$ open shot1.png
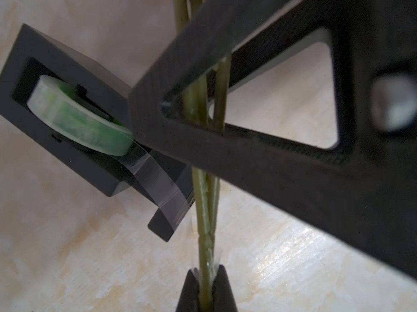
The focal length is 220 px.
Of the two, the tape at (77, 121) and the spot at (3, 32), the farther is the spot at (3, 32).
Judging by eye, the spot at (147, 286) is 0.168 meters from the camera.
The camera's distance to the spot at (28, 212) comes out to 0.170 meters.
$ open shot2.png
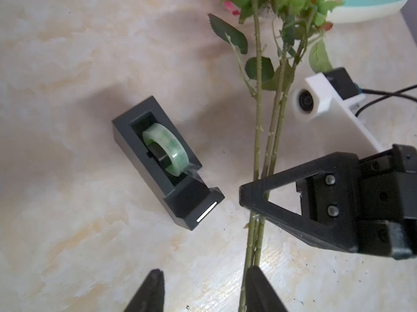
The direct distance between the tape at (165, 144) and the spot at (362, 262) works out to 0.350 meters.
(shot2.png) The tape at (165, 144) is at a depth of 0.182 meters.
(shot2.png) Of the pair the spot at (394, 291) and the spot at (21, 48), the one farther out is the spot at (394, 291).
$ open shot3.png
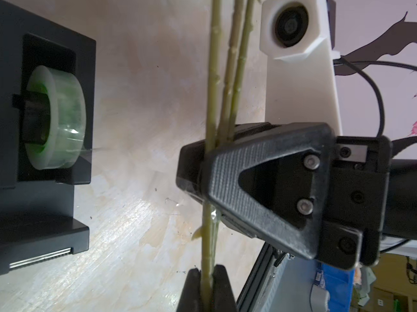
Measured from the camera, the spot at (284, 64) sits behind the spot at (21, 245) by 0.048 meters.
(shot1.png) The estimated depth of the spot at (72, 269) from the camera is 0.171 meters.
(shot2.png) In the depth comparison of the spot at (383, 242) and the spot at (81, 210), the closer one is the spot at (383, 242).
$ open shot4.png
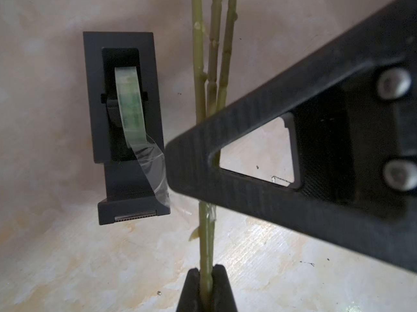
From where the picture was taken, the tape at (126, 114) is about 0.125 meters away.
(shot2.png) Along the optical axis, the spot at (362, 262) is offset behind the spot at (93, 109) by 0.107 meters.
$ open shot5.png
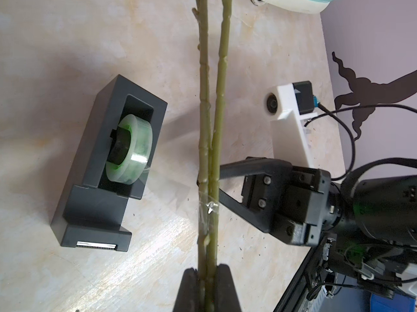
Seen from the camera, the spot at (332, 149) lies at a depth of 0.578 meters.
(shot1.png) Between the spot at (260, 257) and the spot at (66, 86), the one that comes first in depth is the spot at (66, 86).
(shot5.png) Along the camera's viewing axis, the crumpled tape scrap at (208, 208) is 0.086 meters out.
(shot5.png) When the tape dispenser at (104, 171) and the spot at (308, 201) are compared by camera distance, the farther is the spot at (308, 201).
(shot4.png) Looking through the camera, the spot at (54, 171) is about 0.171 meters away.
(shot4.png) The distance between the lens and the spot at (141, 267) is 0.183 meters.
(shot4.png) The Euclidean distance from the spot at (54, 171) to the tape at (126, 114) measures 0.097 meters.
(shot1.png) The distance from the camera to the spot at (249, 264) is 0.160 meters.
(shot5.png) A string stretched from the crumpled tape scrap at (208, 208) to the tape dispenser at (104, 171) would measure 0.100 meters.
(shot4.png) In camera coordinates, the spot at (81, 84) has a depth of 0.180 meters.
